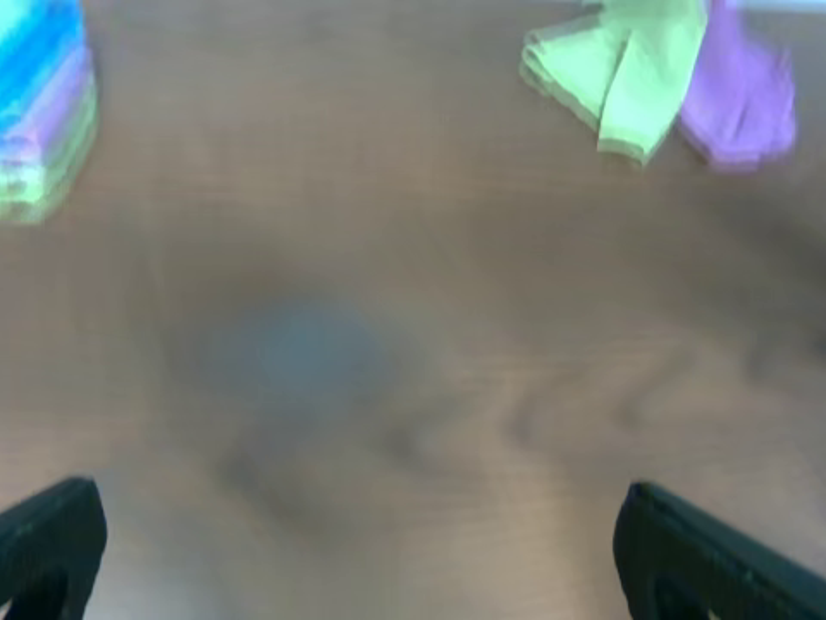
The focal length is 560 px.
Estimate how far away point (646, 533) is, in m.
0.09
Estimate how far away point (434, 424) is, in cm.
40.9
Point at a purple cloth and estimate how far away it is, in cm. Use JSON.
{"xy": [739, 123], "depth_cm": 63.0}
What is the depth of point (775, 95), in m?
0.67
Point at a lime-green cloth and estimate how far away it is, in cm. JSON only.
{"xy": [610, 61], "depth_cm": 65.6}
